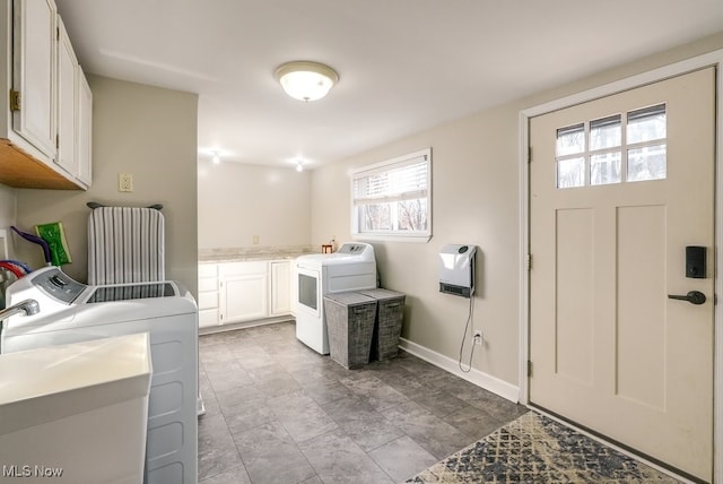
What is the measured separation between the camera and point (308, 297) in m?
3.70

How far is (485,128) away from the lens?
108 inches

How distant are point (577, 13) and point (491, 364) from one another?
231 cm

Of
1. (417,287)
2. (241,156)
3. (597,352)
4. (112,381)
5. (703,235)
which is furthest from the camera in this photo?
(241,156)

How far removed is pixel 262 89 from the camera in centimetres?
231

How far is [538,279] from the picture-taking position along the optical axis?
2.40 m

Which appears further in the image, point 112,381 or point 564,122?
point 564,122

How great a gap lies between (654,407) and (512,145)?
1.82m

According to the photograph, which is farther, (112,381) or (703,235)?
(703,235)

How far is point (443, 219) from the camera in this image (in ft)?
10.3

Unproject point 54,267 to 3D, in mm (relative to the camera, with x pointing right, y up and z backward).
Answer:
(-1602, -133, -1790)

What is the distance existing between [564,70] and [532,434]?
222 cm

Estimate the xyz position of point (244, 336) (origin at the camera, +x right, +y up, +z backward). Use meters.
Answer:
(-1.40, -1.13, -4.10)

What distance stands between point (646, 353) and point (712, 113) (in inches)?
50.1

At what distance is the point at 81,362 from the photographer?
112 cm

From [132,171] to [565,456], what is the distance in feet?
10.1

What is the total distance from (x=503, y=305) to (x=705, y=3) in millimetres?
1936

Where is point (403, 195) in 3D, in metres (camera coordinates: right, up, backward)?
(0.44, 0.49, -3.58)

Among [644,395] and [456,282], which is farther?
[456,282]

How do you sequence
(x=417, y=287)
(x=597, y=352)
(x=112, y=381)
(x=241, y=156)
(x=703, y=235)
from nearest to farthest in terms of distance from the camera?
(x=112, y=381), (x=703, y=235), (x=597, y=352), (x=417, y=287), (x=241, y=156)

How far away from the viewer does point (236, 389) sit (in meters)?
2.73

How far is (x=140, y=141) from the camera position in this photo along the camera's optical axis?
2.19 meters

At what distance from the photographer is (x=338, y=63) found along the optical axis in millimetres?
1976
